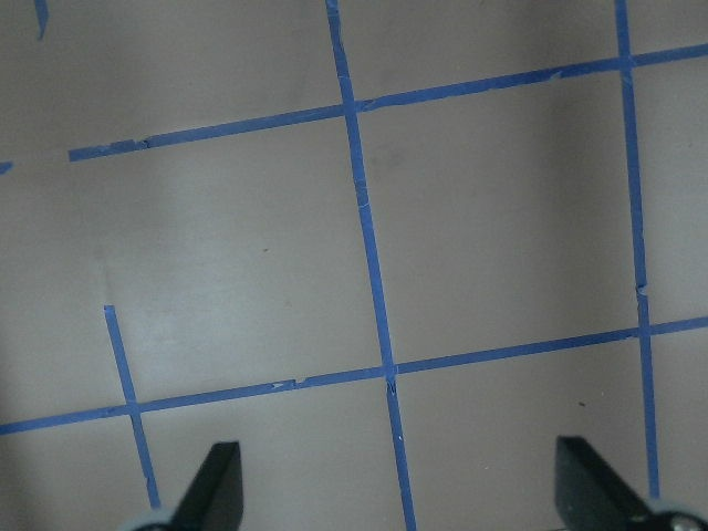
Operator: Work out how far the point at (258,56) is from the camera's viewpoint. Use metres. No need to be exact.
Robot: approximately 0.44 metres
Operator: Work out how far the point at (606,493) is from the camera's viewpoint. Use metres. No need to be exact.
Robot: approximately 0.11 metres
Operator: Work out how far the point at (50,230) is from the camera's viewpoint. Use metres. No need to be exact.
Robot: approximately 0.46 metres
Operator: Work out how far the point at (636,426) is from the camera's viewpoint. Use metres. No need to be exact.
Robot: approximately 0.49 metres
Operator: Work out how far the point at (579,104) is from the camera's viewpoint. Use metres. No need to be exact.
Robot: approximately 0.44 metres
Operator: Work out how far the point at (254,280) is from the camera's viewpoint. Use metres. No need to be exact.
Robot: approximately 0.47 metres
